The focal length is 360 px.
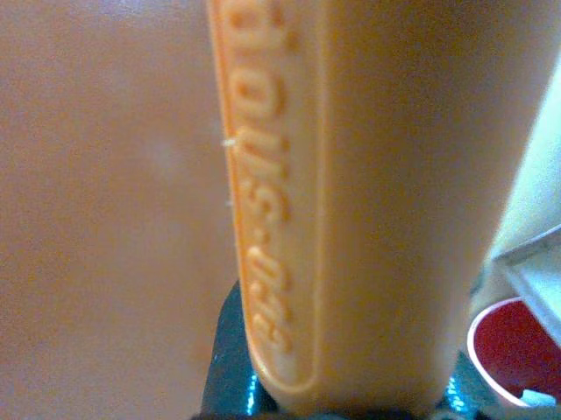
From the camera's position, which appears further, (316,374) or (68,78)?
(68,78)

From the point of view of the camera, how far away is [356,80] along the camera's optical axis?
43 mm

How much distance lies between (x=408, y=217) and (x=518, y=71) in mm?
22

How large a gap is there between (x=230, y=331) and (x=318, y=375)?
2.1cm

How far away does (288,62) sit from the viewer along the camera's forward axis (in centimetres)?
4.5

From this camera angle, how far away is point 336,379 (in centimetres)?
6.1

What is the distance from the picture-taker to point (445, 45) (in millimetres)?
40

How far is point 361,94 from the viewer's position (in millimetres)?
43

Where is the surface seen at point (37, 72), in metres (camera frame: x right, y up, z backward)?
(-0.237, 0.132, -0.340)

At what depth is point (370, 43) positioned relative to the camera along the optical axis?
0.135ft

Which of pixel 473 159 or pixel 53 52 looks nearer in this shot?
pixel 473 159

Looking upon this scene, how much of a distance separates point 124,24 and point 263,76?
383mm

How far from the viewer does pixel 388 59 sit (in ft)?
0.137

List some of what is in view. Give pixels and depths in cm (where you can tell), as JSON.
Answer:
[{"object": "red bin", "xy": [517, 350]}, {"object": "orange broom handle", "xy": [351, 200], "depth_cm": 4.9}]

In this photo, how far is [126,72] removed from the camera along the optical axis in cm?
37.0

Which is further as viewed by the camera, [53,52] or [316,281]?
[53,52]

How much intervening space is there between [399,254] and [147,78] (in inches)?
15.53

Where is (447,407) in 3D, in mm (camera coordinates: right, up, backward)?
(29, -35, -63)
